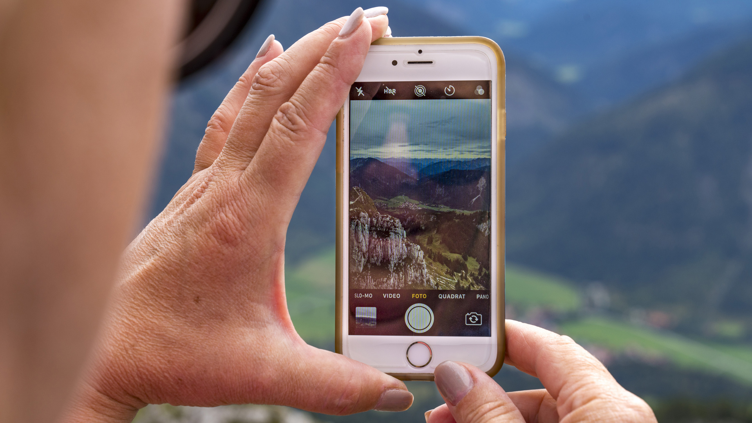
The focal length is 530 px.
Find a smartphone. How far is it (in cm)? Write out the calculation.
Location: (423, 205)
Opposite edges: (413, 377), (432, 37)
Span in the image = sqrt((432 - 413)^2 + (377 - 37)^2) = 341 px
Real span ≈ 14.0 cm
Depth = focal length * real span / span in the image = 530 * 14.0 / 341 = 21.8 cm
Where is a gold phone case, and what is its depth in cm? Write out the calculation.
Location: (500, 196)
Opposite edges: (419, 377), (455, 37)
Span in the image = sqrt((455 - 419)^2 + (377 - 37)^2) = 342 px
Real span ≈ 14.0 cm
Depth = focal length * real span / span in the image = 530 * 14.0 / 342 = 21.7 cm
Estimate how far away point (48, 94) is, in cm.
8.2
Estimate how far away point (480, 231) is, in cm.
21.8
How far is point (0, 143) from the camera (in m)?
0.08
